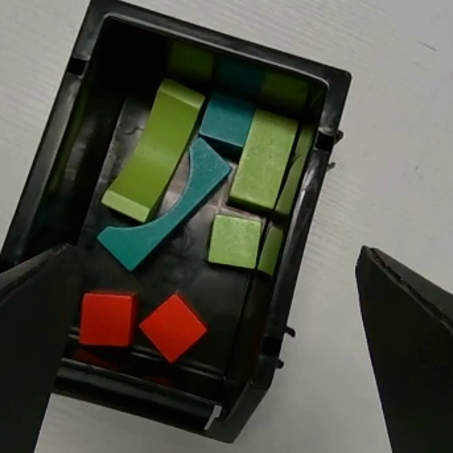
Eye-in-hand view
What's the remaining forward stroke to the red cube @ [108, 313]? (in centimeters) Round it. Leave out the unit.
4
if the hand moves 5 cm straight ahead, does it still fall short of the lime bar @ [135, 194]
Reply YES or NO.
YES
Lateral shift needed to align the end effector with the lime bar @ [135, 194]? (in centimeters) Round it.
5 to the left
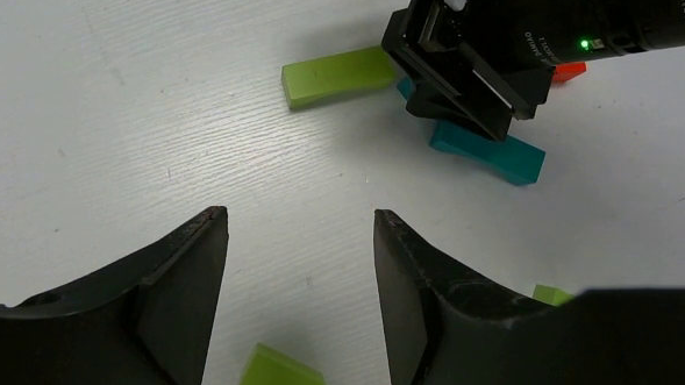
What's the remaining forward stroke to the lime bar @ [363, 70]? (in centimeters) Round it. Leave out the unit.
17
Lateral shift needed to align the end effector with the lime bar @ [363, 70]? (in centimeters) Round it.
4 to the right
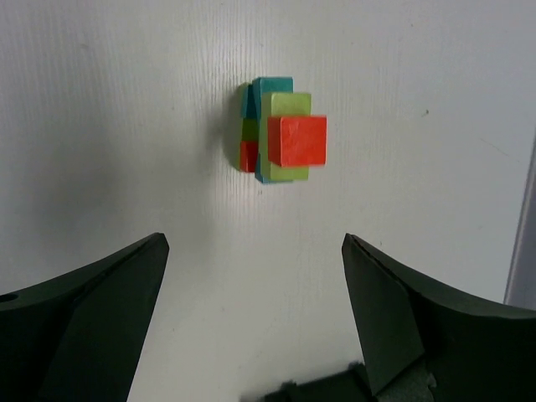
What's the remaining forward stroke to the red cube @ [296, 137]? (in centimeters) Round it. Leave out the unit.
5
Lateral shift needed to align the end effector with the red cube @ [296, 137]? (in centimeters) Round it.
2 to the right
